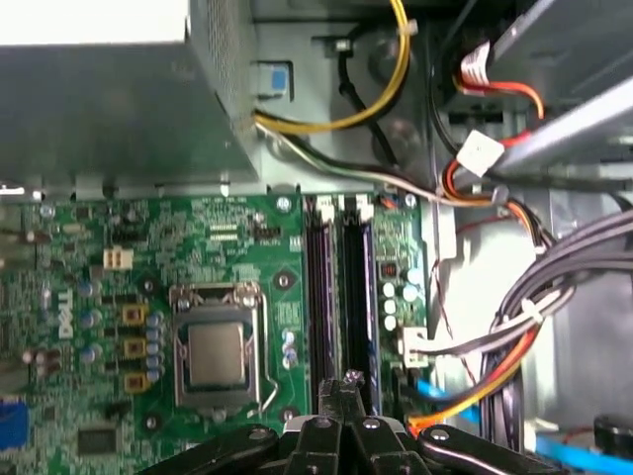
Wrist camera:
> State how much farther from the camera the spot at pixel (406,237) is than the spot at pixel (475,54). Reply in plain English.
Compared with the spot at pixel (475,54), the spot at pixel (406,237) is farther from the lens by 2.1 inches.
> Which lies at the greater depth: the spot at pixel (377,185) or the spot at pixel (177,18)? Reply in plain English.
In terms of distance to the camera, between the spot at pixel (377,185) and the spot at pixel (177,18) the larger belongs to the spot at pixel (377,185).
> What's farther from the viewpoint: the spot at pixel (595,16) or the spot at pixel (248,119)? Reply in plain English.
Of the spot at pixel (595,16) and the spot at pixel (248,119), the camera is farther from the spot at pixel (248,119).
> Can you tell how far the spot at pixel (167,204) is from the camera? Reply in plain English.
The spot at pixel (167,204) appears at a camera distance of 8.7 inches.
